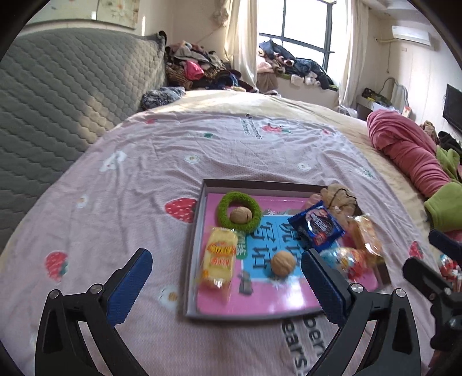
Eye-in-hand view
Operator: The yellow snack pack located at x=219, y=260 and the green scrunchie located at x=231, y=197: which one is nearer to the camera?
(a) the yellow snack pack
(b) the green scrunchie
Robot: (a)
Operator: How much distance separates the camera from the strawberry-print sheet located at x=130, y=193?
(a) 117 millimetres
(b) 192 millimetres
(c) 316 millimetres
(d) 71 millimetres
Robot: (c)
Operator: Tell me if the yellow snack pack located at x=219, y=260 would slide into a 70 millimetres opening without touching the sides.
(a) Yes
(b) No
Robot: (a)
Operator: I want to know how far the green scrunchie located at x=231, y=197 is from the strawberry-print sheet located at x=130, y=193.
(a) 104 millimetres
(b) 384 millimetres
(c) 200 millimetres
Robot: (c)
